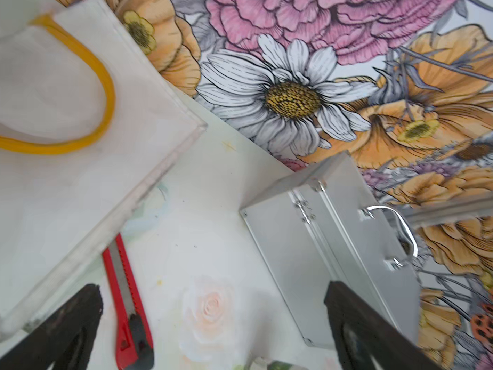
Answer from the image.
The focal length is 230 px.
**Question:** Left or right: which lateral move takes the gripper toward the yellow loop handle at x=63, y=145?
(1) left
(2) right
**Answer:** 1

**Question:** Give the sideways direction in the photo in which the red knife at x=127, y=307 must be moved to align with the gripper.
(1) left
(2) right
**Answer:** 2

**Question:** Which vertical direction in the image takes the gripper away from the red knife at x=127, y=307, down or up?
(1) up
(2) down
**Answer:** 1

